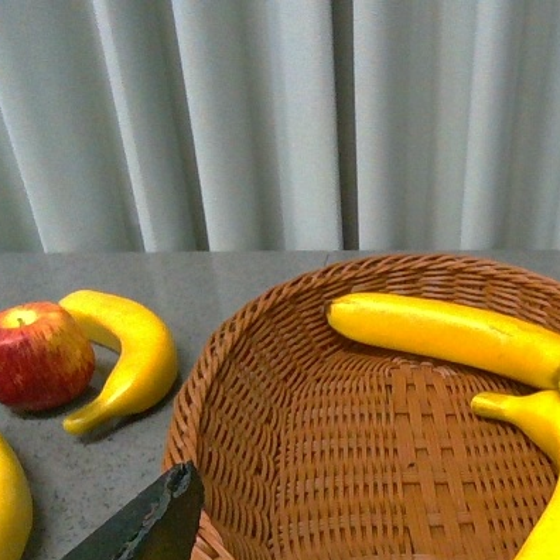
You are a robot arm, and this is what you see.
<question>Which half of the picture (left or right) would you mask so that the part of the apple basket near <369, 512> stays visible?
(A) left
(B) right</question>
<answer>A</answer>
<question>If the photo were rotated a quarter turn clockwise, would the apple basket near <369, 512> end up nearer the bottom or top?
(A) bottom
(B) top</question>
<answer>A</answer>
